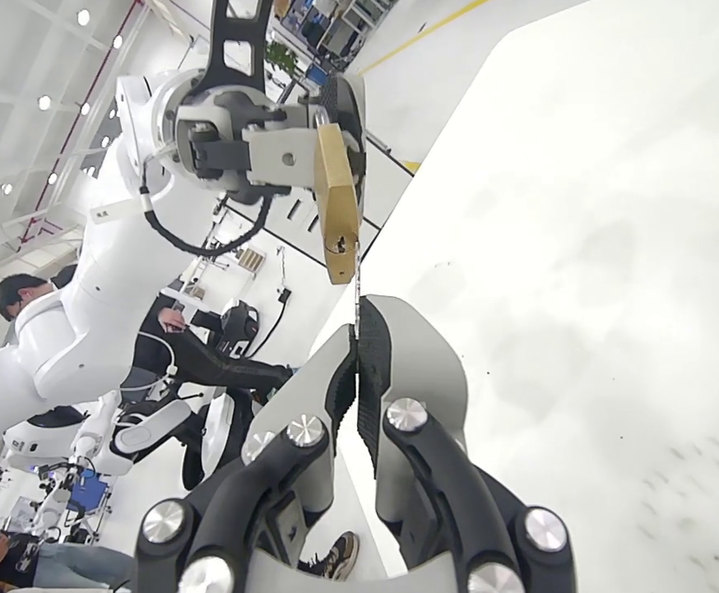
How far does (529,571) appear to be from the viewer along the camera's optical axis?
63mm

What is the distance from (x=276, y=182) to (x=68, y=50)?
268.83 inches

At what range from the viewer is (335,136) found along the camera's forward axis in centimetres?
14.2

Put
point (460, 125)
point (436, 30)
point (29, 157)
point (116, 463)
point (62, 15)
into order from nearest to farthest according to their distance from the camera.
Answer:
1. point (460, 125)
2. point (116, 463)
3. point (436, 30)
4. point (62, 15)
5. point (29, 157)

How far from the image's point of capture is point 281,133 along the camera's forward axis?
159mm

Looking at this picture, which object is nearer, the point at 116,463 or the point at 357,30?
the point at 116,463

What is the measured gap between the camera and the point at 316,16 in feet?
17.569

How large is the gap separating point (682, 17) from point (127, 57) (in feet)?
23.243

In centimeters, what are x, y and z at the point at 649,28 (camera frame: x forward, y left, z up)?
(36.8, -26.5, 24.5)

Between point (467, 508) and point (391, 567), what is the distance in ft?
1.038

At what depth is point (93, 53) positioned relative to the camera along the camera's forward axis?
535.0 centimetres

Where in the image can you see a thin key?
(358, 278)

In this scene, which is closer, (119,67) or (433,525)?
(433,525)

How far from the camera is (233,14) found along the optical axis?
225 mm

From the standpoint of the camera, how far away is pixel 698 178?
10.47 inches

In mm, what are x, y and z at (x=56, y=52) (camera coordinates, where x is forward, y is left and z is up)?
(4704, 3826, 3129)

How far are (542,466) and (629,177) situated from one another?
22.7cm

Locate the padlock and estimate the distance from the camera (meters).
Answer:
(334, 187), 0.130 meters

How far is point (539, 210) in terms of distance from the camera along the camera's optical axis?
0.378m
